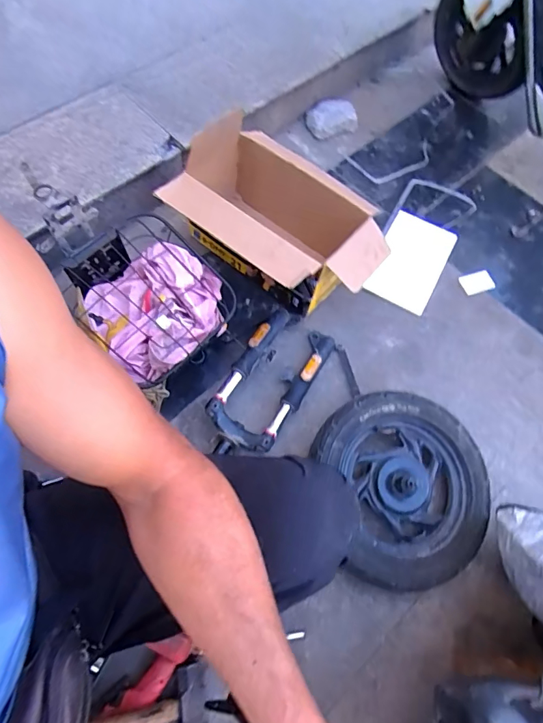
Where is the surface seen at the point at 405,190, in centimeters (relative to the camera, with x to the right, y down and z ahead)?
(39.9, -51.0, 131.8)

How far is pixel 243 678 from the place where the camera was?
0.337 m

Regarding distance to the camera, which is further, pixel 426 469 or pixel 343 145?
pixel 343 145

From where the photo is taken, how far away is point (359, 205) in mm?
1015

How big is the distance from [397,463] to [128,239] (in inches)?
28.06

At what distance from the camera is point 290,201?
1173mm

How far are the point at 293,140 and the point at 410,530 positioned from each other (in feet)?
3.658

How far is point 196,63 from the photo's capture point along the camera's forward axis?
3.966 ft

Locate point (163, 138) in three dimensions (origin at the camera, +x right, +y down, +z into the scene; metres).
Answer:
(-0.273, -0.561, 1.111)

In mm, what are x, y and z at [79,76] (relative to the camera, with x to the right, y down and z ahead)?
(-512, -762, 1179)

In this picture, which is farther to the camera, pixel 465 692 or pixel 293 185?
pixel 293 185

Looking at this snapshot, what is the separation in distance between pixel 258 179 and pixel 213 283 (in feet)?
1.341

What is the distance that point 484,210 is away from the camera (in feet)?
4.312

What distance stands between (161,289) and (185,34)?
2.881 feet

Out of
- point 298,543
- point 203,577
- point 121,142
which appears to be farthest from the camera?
point 121,142

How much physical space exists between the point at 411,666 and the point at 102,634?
617 millimetres

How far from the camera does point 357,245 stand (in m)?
0.947

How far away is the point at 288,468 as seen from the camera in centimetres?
45.6

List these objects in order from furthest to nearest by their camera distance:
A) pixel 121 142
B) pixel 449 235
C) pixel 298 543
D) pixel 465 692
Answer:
pixel 449 235 > pixel 121 142 > pixel 465 692 > pixel 298 543

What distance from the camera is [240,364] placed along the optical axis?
0.953 metres

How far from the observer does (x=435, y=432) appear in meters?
0.913

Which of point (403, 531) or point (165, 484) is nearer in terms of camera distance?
point (165, 484)

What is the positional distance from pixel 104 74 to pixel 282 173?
62.6cm
